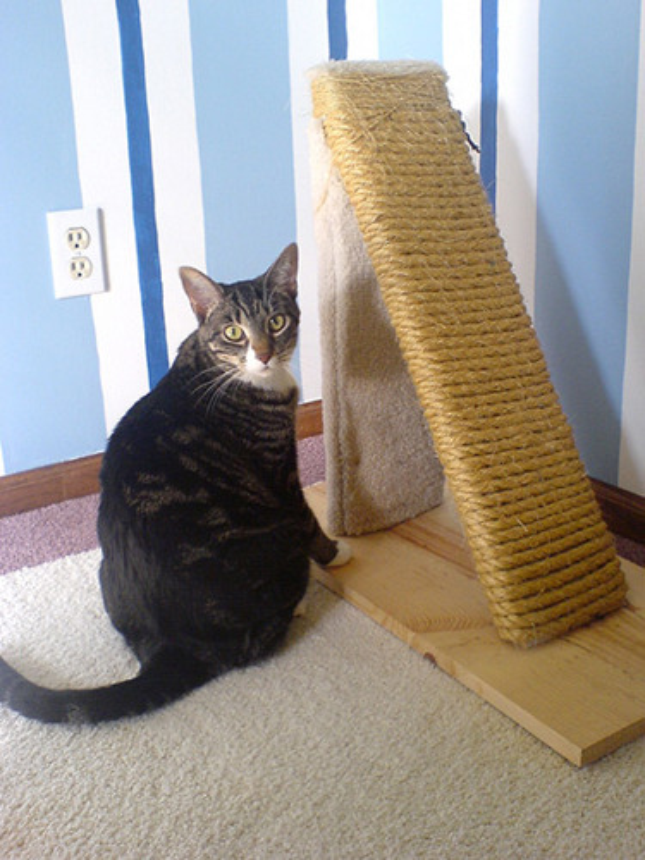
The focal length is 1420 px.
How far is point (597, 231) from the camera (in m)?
1.696
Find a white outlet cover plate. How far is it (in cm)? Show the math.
Location: (69, 255)
Edges: (74, 210), (78, 294)
Span in pixels = √((78 - 74)² + (294 - 210)²) = 84 px
Physical span ≈ 10.9 cm
Depth = focal length × physical span / span in pixels = 1420 × 10.9 / 84 = 184.3 cm
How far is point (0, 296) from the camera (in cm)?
178.9
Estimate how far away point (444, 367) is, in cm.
148.0
